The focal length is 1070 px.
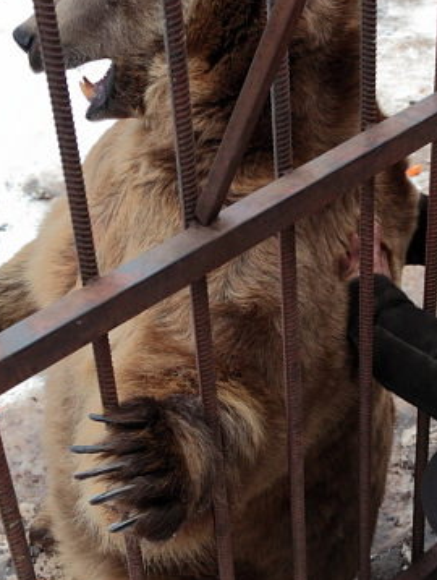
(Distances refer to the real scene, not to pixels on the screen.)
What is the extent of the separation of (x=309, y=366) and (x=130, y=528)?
63 centimetres

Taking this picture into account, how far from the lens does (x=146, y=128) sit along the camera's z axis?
2.95 m

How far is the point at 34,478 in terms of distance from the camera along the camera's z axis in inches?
157

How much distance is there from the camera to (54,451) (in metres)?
3.09

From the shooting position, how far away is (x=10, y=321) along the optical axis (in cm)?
359

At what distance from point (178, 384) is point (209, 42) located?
2.88 feet

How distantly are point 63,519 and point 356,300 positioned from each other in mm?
1092

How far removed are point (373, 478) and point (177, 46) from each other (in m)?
1.54

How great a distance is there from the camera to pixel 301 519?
252 centimetres

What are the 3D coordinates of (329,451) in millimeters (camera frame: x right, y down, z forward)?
(300, 435, 2861)

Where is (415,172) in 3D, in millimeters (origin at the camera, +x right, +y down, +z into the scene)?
(1019, -608, 5469)

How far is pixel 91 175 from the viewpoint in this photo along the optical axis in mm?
3205

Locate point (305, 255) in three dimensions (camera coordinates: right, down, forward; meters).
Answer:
(0.21, -0.08, 2.55)

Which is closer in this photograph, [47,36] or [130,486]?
[47,36]

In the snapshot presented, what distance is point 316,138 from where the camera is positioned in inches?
104

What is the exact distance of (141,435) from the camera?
7.10ft

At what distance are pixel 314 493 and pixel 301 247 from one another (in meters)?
0.74

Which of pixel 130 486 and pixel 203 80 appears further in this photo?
pixel 203 80

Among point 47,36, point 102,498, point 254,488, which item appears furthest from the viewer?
point 254,488

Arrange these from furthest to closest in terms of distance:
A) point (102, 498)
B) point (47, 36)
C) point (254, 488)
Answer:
point (254, 488)
point (102, 498)
point (47, 36)

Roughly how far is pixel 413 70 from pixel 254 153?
12.5 feet

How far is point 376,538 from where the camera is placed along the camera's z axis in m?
3.41

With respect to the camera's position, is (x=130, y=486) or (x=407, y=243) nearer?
(x=130, y=486)
